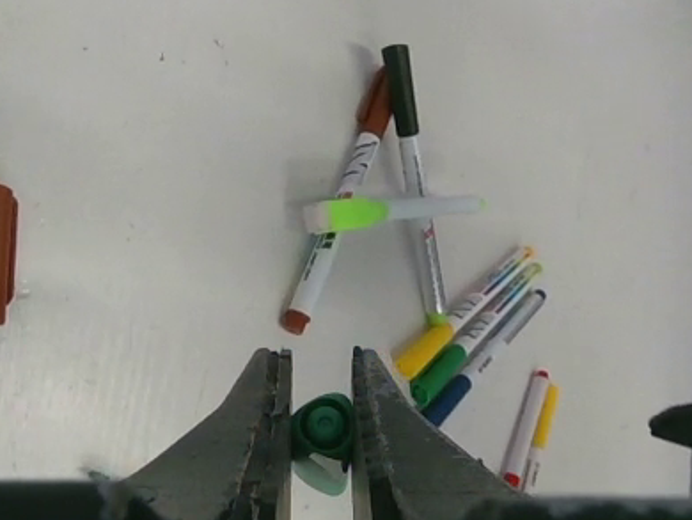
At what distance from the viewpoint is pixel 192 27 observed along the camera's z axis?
260 millimetres

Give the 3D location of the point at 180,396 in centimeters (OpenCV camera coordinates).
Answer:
(-6.1, 5.0, 25.2)

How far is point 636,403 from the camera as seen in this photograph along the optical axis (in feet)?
1.905

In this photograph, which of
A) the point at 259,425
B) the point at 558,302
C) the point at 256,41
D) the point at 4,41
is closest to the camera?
the point at 259,425

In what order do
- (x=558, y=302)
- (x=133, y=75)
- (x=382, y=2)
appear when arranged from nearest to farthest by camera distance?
1. (x=133, y=75)
2. (x=382, y=2)
3. (x=558, y=302)

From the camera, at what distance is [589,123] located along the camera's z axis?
1.707 ft

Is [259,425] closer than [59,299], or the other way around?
[259,425]

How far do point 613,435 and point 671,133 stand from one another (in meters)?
0.291

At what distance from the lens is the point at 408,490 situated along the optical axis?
74 millimetres

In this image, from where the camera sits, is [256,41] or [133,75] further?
[256,41]

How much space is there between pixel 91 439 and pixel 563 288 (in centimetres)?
35.1

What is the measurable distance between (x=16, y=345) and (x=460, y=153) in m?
0.260

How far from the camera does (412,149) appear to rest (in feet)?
1.083

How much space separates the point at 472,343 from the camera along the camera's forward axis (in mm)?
382

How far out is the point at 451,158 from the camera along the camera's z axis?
386 millimetres

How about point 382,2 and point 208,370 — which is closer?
point 208,370

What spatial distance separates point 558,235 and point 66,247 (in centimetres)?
34.8

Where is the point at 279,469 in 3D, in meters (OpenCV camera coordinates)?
(-0.009, 0.028, 0.093)

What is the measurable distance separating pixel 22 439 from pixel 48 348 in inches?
1.13

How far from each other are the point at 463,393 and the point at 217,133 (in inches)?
7.68

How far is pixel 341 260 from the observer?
318mm

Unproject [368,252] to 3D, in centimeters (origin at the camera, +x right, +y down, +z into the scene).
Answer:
(1.0, -0.3, 33.2)

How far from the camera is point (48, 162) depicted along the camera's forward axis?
0.716 ft
